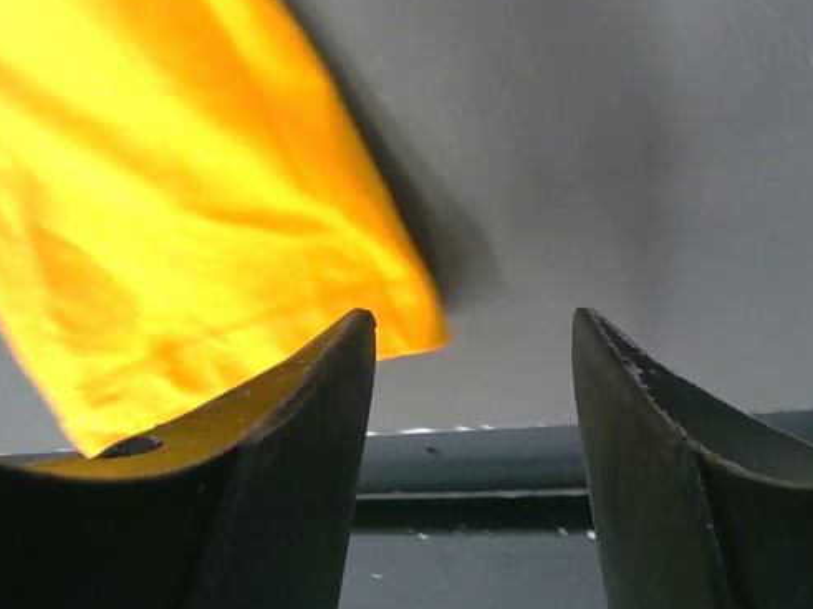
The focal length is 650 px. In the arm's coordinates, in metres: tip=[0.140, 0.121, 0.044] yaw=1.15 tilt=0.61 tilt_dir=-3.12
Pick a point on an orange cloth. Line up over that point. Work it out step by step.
Orange cloth: at (177, 210)
Spot straight below the gripper: (510, 266)
Offset right in the image ≈ -0.098 m
Offset up in the image ≈ 0.011 m
Image right, in the arm's axes = (cos(yaw), sin(yaw)) = (cos(1.15), sin(1.15)) = (0.408, 0.913)
Image up, in the arm's axes = (-sin(yaw), cos(yaw)) = (-0.913, 0.408)
Move = offset right · image right + offset up · image up = -0.098 · (0.408, 0.913) + 0.011 · (-0.913, 0.408) = (-0.050, -0.085) m
Target = tip + move = (0.140, 0.121) + (-0.050, -0.085) = (0.090, 0.036) m
Length of the move = √((-0.050)² + (-0.085)²) = 0.099 m
Lined up before the move (within 0.02 m)? 0.099 ≥ 0.02, so no
